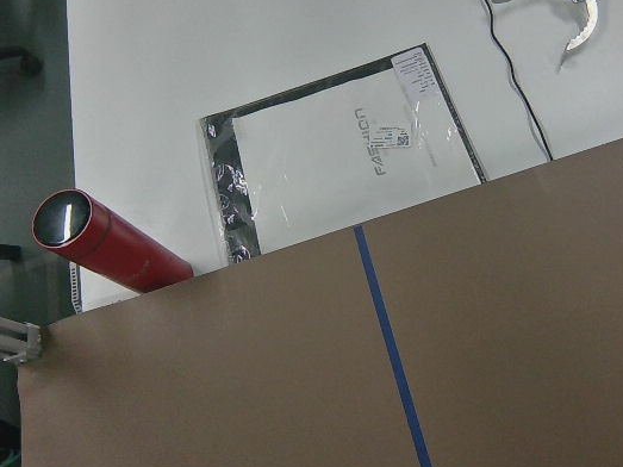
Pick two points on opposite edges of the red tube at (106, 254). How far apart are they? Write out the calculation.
True span ≈ 5.9 cm
Edges: (94, 272), (128, 223)
Apparent span = √((128 - 94)² + (272 - 223)²) = 60 px
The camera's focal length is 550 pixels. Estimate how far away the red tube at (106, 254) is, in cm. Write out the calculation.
Depth = focal length × true span / apparent span = 550 × 5.9 / 60 = 54.1 cm
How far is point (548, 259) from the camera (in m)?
0.58
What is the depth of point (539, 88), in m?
0.78
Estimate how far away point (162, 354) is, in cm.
59.2
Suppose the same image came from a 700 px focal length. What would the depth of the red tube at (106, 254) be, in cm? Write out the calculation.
Depth = focal length × true span / apparent span = 700 × 5.9 / 60 = 68.8 cm
